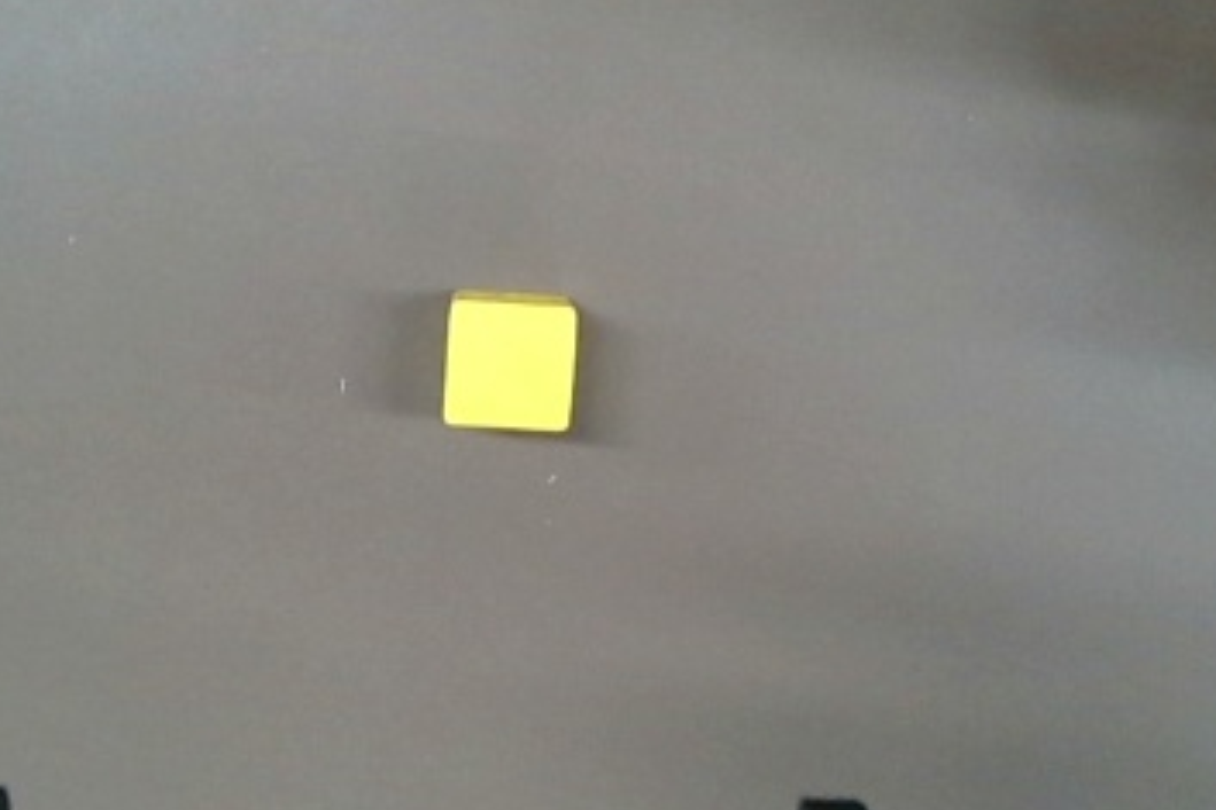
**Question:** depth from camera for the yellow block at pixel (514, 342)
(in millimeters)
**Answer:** 521 mm.

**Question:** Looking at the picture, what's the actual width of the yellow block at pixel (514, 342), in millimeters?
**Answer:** Around 48 mm, I'd say.

